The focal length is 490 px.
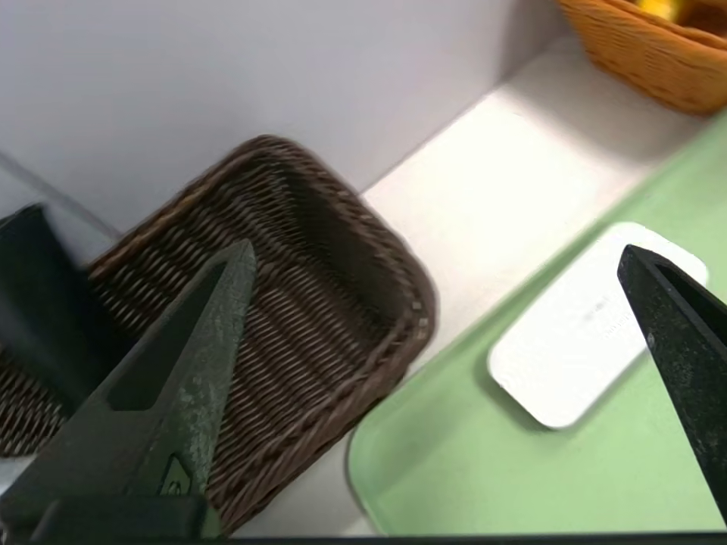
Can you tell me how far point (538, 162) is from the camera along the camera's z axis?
0.37 meters

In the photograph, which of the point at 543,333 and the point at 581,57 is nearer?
the point at 543,333

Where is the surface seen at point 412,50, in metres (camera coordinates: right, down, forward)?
(0.036, -0.163, 0.356)

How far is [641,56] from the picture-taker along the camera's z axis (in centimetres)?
31.2

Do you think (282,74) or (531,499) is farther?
(282,74)

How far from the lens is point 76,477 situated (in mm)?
66

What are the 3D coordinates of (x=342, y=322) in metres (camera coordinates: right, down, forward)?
(-0.014, 0.036, 0.349)

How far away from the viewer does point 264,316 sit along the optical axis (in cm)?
38.0

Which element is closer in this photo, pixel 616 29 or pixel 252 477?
pixel 252 477

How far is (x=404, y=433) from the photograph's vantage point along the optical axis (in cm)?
29.9

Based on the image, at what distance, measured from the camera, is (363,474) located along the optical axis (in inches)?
11.51

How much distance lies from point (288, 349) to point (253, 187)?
117 mm

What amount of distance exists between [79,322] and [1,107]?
11.6 centimetres

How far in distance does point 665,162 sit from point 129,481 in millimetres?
372

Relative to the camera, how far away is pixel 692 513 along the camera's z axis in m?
0.23

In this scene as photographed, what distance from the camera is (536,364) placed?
0.26m

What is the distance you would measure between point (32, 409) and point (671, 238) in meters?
0.44

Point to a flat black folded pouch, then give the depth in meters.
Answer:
[25,302], 0.255 meters
